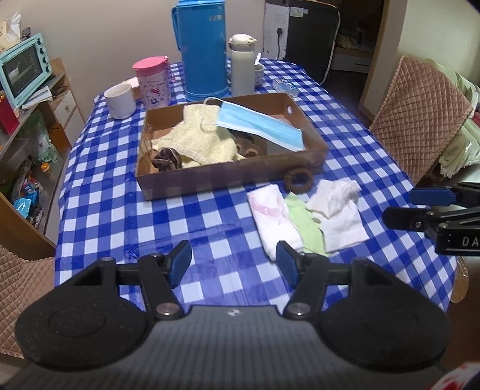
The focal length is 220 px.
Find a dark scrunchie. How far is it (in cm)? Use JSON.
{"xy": [165, 159], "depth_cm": 37.6}
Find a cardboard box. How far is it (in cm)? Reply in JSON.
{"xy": [225, 177], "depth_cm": 37.4}
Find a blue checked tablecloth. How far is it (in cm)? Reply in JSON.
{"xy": [120, 180], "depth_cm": 41.1}
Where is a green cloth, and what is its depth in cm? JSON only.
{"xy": [303, 222], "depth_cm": 34.0}
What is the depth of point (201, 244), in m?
0.33
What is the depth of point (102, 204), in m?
0.38
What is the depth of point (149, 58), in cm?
51.9
